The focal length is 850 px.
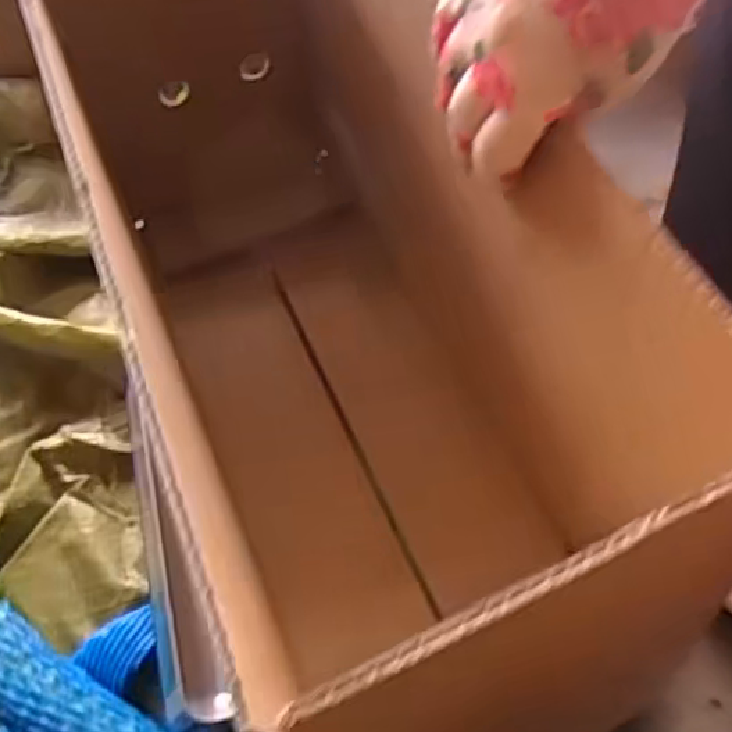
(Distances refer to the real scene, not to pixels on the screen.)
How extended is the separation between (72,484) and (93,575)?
0.258 feet

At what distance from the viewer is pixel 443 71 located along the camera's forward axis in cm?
36.4

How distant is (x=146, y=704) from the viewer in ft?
1.893

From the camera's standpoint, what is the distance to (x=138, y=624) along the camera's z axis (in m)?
0.610

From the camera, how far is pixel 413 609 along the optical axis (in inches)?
19.82

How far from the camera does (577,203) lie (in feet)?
1.101

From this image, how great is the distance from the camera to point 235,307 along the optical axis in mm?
638

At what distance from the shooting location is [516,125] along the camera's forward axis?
1.087 ft

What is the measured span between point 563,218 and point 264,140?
1.331 feet

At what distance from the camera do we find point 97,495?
0.681m

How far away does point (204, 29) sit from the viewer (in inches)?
23.90

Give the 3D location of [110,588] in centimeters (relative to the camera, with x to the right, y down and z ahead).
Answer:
(-18.6, 16.0, 63.6)

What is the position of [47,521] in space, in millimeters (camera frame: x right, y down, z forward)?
(-243, 117, 662)

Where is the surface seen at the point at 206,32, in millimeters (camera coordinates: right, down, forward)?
(-116, -244, 609)
